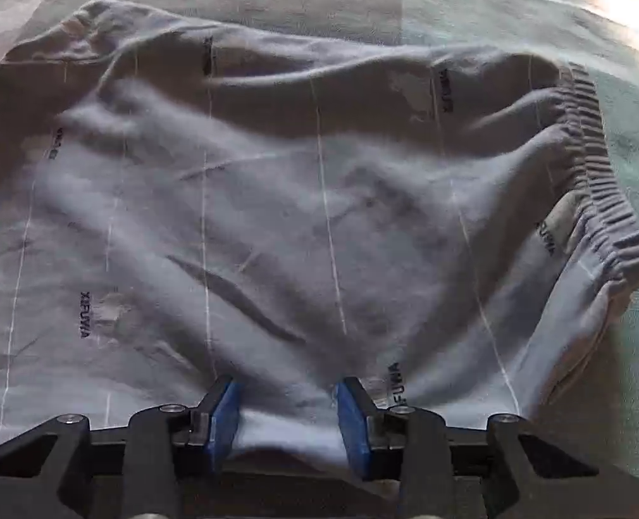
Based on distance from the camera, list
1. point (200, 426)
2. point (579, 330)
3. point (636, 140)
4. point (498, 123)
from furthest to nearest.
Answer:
point (636, 140) → point (498, 123) → point (579, 330) → point (200, 426)

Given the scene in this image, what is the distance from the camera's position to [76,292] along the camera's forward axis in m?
0.173

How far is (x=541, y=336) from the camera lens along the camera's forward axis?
5.78 inches

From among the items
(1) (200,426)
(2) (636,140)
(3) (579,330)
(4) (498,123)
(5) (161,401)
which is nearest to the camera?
(1) (200,426)

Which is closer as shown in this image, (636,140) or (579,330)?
(579,330)

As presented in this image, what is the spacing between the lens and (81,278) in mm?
175

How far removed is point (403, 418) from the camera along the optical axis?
0.334ft

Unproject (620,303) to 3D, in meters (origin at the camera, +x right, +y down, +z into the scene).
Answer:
(0.108, 0.014, 0.144)

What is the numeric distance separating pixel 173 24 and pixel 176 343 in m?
0.157

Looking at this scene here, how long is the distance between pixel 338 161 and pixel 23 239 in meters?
0.143

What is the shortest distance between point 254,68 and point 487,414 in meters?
0.175

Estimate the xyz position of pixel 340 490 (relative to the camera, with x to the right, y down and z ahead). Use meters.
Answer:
(0.008, 0.080, 0.151)

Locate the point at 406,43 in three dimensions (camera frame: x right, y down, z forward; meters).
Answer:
(0.047, -0.113, 0.227)

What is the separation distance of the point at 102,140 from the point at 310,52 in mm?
105

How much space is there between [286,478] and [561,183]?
5.95 inches

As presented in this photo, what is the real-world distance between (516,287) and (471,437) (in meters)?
0.083

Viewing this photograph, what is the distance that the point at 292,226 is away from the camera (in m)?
0.185

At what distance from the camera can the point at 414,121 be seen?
0.635 feet

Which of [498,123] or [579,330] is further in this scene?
[498,123]

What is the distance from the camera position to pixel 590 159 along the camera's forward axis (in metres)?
0.166

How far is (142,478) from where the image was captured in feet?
0.222

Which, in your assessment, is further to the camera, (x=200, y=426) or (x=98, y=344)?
(x=98, y=344)

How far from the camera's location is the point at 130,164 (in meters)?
0.195
